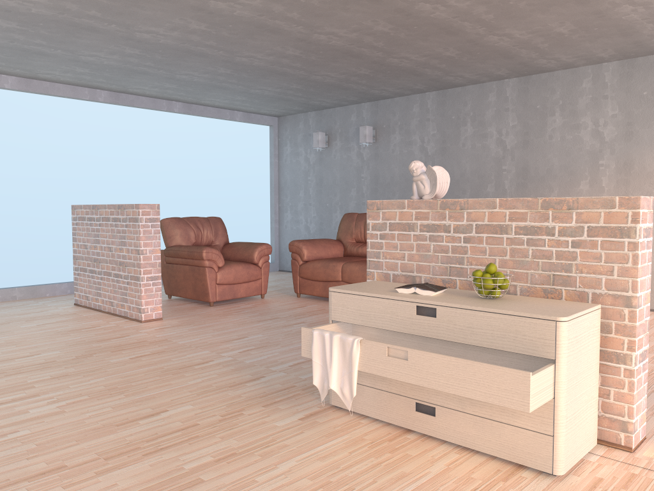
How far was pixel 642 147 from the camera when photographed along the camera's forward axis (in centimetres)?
553

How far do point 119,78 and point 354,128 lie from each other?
318cm

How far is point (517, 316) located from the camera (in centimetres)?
218

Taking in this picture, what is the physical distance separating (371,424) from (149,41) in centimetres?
390

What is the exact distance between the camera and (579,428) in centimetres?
221

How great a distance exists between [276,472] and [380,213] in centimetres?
153

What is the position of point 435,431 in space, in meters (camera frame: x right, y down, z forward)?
(0.47, 0.80, 2.45)

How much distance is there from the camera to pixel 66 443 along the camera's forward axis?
245 centimetres

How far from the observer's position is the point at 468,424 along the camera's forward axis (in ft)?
7.68

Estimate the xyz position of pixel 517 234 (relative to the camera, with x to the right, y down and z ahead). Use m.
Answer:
(0.89, -0.05, 2.63)

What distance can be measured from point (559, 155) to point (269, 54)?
3.23 m

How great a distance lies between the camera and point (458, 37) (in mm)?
4854

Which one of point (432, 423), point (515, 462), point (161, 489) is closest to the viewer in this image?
point (161, 489)

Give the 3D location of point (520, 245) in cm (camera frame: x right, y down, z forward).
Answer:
(90, 0, 263)

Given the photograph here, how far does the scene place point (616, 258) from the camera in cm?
235

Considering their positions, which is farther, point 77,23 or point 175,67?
point 175,67

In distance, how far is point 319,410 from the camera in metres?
2.85

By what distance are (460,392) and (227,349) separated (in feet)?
7.62

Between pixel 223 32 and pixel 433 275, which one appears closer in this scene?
pixel 433 275

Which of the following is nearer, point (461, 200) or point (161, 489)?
point (161, 489)

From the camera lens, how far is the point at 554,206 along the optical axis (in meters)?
2.51

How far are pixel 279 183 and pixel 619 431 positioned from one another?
725 centimetres

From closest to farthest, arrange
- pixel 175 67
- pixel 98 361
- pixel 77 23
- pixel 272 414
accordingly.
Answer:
pixel 272 414, pixel 98 361, pixel 77 23, pixel 175 67
